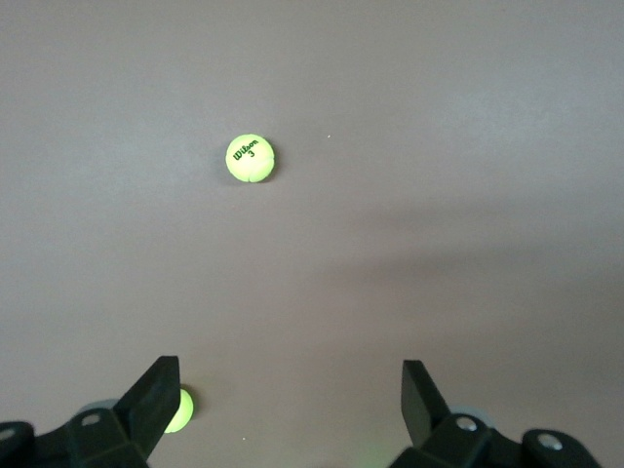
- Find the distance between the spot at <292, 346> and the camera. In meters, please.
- 0.631 meters.
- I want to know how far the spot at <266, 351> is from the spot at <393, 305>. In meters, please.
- 0.225 meters.
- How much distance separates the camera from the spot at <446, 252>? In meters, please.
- 0.617 meters.
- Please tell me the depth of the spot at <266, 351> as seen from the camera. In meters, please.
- 0.631 meters.
